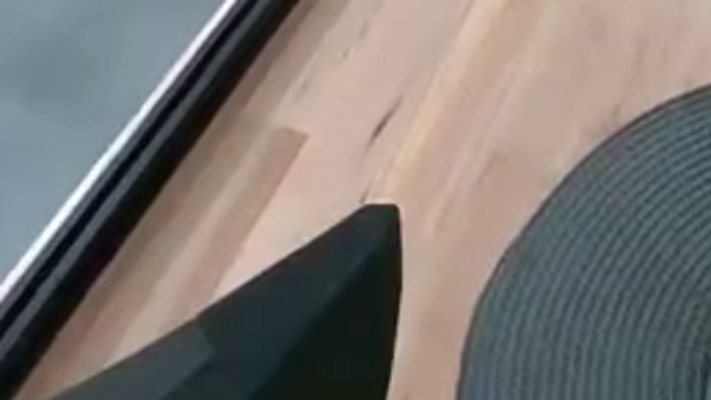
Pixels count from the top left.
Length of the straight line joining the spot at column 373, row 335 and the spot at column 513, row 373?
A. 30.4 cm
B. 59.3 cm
A
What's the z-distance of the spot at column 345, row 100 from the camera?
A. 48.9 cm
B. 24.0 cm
A
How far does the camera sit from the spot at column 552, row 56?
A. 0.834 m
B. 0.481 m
B
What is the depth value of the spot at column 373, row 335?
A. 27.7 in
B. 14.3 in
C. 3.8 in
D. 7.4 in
C
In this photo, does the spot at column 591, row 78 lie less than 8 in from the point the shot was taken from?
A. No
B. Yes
A
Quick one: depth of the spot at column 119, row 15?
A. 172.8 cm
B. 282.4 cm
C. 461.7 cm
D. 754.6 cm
A
